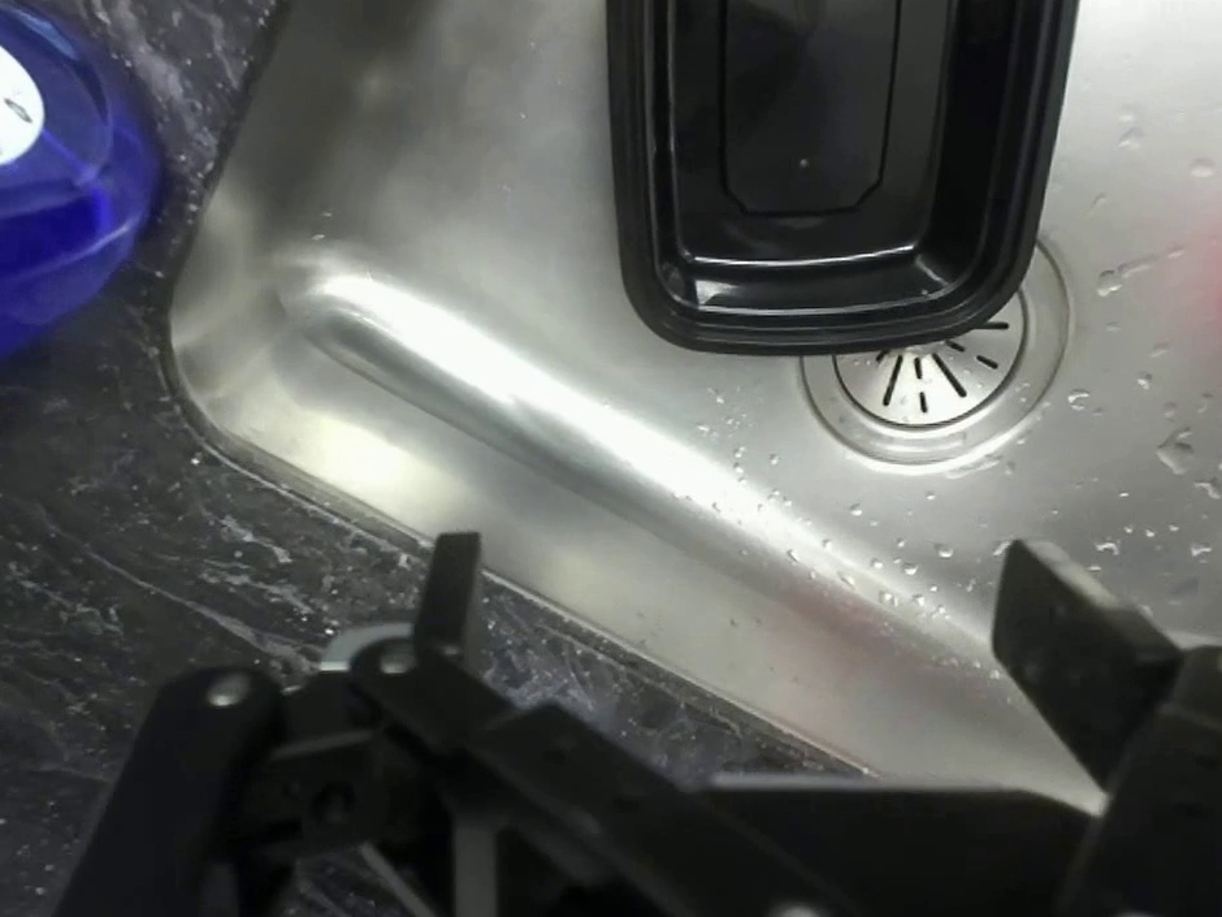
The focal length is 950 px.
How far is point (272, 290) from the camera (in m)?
0.369
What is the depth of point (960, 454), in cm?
43.5
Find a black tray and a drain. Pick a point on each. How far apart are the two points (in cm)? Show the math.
Black tray: pixel (839, 106), depth ~ 37.2 cm
Drain: pixel (931, 401), depth ~ 42.8 cm
Offset across the image ~ 12.6 cm
Depth offset = 42.8 - 37.2 = 5.6 cm
Total distance = sqrt(offset across the image**2 + depth offset**2) = sqrt(12.6**2 + 5.6**2) = 13.8 cm
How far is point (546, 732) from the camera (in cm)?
9.5
